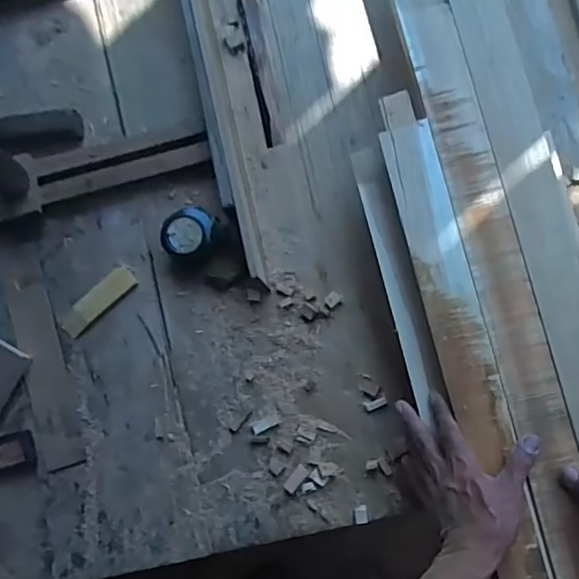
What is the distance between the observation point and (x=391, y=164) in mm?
575

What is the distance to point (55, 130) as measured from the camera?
78.5cm

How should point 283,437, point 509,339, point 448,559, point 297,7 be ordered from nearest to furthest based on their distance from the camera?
point 448,559
point 509,339
point 283,437
point 297,7

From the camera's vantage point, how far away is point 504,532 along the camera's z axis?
42.5 cm

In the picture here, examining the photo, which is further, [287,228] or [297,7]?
[297,7]

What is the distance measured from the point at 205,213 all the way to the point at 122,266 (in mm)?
125

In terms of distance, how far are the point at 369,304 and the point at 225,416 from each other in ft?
0.696

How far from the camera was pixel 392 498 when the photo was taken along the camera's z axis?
58.6 centimetres

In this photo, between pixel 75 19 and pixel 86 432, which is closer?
pixel 86 432

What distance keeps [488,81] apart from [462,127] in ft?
0.178

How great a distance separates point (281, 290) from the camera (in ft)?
2.216

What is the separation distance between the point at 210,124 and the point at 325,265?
0.200 m

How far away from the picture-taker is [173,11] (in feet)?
2.663

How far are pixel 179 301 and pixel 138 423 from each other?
0.153 metres

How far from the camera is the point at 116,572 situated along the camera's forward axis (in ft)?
2.122

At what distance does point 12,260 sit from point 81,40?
0.296 meters

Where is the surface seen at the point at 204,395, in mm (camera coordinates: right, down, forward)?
(-95, 131, 664)

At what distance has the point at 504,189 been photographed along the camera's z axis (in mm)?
543

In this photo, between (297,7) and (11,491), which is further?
(297,7)

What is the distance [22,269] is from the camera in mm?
763

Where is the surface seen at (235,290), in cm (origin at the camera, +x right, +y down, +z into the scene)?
(-5.7, 0.8, 68.6)

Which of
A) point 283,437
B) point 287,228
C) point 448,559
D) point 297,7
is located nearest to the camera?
point 448,559

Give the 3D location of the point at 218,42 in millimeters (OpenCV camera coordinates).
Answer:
(-77, -294, 781)
